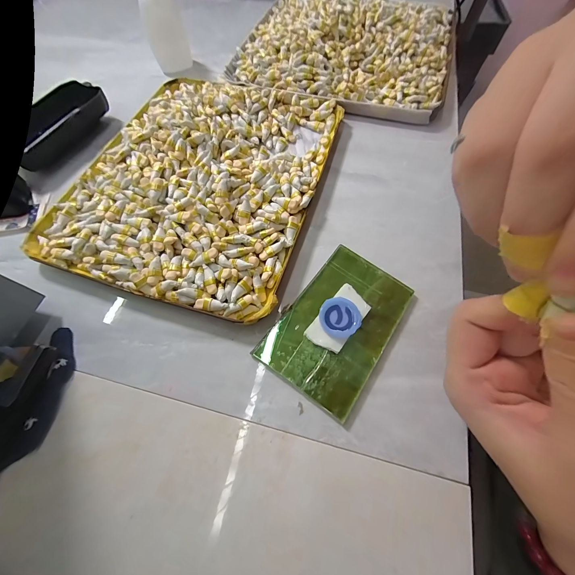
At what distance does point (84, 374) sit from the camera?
17.1 centimetres

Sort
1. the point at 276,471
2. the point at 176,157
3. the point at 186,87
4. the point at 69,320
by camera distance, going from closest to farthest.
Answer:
the point at 276,471 < the point at 69,320 < the point at 176,157 < the point at 186,87

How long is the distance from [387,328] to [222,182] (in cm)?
16.0

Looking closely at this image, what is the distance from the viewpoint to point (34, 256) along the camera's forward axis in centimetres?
19.8

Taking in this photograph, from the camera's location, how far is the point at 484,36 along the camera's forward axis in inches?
45.51

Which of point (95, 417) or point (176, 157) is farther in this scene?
point (176, 157)

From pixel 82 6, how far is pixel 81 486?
63.2cm

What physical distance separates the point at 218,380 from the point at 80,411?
86mm

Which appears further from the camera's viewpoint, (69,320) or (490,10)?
(490,10)

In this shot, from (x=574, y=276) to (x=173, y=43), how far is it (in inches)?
16.30

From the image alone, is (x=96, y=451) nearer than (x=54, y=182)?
Yes

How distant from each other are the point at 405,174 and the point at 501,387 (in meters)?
0.193

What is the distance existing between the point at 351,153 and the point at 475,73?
168.5 cm

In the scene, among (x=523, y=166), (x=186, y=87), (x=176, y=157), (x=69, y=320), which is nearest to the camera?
(x=523, y=166)

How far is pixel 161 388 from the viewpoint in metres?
0.167

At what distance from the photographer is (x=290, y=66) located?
28.2 centimetres

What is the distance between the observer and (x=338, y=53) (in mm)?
293

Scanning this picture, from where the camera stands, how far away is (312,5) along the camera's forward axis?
32.3 cm

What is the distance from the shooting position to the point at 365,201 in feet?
0.748

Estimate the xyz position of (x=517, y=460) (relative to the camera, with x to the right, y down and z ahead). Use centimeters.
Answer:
(9.6, 7.2, 10.9)

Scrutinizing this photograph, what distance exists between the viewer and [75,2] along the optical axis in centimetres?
40.9

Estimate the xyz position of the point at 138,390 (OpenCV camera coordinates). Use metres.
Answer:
(-0.095, 0.066, 0.167)

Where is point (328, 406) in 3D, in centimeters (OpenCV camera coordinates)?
(2.5, 7.1, 15.6)
